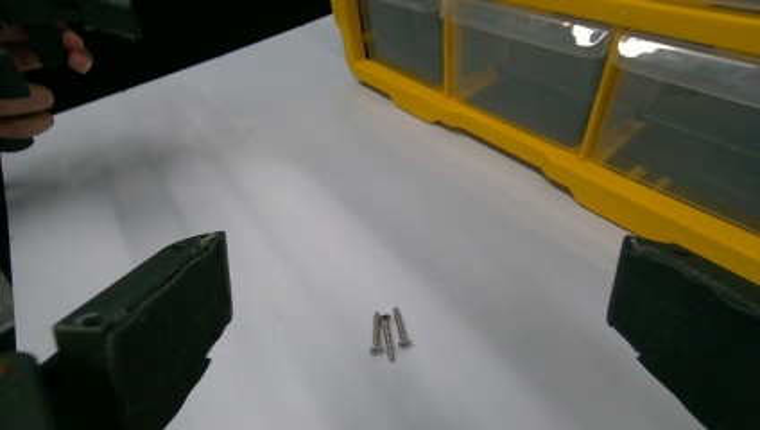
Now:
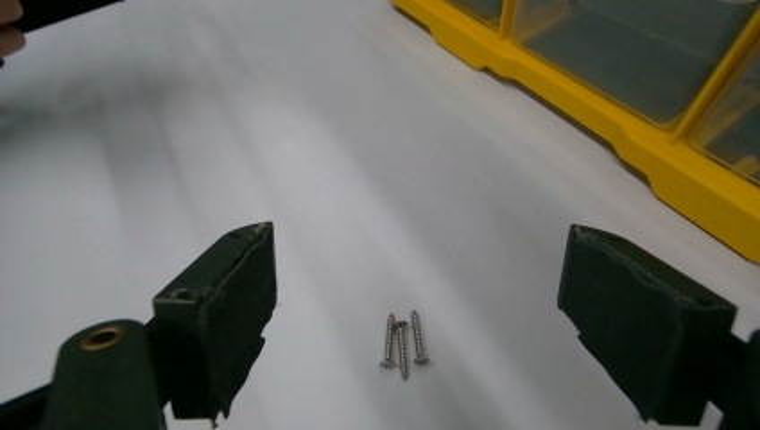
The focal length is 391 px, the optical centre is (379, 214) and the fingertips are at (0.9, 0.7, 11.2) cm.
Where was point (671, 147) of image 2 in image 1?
[581, 164]
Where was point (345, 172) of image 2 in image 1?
[328, 208]
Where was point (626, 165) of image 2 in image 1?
[553, 183]
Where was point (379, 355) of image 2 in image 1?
[368, 344]
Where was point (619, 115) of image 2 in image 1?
[541, 145]
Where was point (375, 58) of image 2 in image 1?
[347, 120]
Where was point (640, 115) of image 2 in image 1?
[556, 143]
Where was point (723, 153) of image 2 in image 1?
[618, 164]
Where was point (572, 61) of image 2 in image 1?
[502, 109]
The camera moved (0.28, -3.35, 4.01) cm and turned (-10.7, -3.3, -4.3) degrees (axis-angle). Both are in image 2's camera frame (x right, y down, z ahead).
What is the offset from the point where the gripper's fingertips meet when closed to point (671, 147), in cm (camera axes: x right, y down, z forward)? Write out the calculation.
Match in image 1: (581, 164)
Lens distortion: small
With the camera's turn undone = (581, 164) rotated by (10.7, 3.3, 4.3) degrees = (626, 102)
Disparity in x = 626 − 671 = -45 px
Pixels from centre = 626 − 379 = 247 px
Depth = (focal length × move right − pixels from centre × move ahead) / disparity = (391 × 0.28 − 247 × 4.01) / (-45) = (109.48 − 990.47) / (-45) = -880.99 / (-45) = 19.6 cm
Right of the camera ≈ 14.8 cm
Down from the camera ≈ -3.4 cm
Offset = (right, down, depth) − fingertips = (14.8, -3.4, 19.6) − (0.9, 0.7, 11.2) = (13.9, -4.1, 8.4) cm
Is that point where the fingertips would close? no
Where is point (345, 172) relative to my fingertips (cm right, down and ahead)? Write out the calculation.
Match in image 1: (328, 208)
Lens distortion: small
With the camera's turn undone = (328, 208) rotated by (10.7, 3.3, 4.3) degrees = (353, 131)
Disparity in y = 131 − 172 = -41 px
Pixels from centre = 131 − 214 = -83 px
Depth = (focal length × move down − pixels from centre × move ahead) / disparity = (391 × (-3.35) − (-83) × 4.01) / (-41) = (-1309.85 − (-332.83)) / (-41) = -977.02 / (-41) = 23.8 cm
Right of the camera = (x − centre x) × depth / focal length = (345 − 379) × 23.8 / 391 = -2.1 cm
Down from the camera = (y − centre y) × depth / focal length = (172 − 214) × 23.8 / 391 = -2.6 cm
Offset = (right, down, depth) − fingertips = (-2.1, -2.6, 23.8) − (0.9, 0.7, 11.2) = (-3.0, -3.3, 12.6) cm
Is that point where the fingertips would close? no
